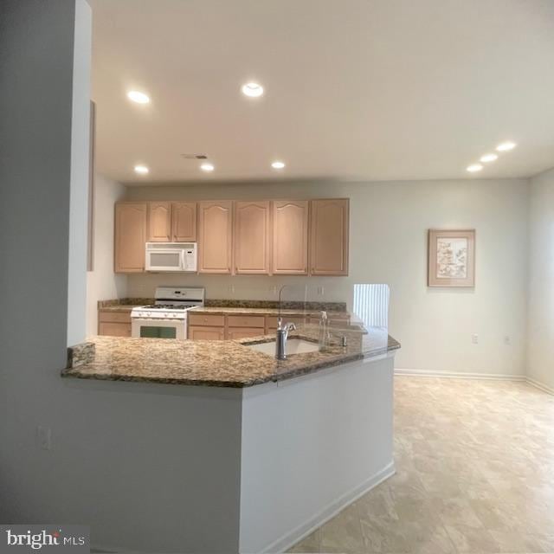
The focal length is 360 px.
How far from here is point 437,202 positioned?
193 inches

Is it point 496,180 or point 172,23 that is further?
point 496,180

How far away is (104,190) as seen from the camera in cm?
489

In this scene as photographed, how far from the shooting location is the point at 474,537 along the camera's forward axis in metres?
1.89

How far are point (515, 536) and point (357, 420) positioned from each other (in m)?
0.96

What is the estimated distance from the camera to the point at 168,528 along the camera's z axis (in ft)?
5.23

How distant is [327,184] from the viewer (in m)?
5.05

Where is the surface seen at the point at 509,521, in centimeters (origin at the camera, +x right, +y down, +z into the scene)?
(130, 136, 202)

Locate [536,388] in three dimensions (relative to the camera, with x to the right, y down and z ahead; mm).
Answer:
(3206, 1376, 4469)

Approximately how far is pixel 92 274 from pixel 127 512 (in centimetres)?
363

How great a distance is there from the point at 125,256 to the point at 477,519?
4725 mm

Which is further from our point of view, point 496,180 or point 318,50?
point 496,180

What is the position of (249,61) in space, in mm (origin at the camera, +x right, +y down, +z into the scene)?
(-162, -1279, 2141)

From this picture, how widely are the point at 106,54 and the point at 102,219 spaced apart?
308 centimetres

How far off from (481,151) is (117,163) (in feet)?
13.2

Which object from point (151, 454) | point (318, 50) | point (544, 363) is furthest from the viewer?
point (544, 363)

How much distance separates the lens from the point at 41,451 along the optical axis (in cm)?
170

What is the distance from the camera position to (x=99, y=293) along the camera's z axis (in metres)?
4.82

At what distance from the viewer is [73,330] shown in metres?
1.71

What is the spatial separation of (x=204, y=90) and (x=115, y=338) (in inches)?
70.8

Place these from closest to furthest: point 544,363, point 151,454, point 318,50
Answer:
1. point 151,454
2. point 318,50
3. point 544,363

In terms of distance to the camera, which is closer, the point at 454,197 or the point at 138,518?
the point at 138,518

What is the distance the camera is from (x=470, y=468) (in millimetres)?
2572
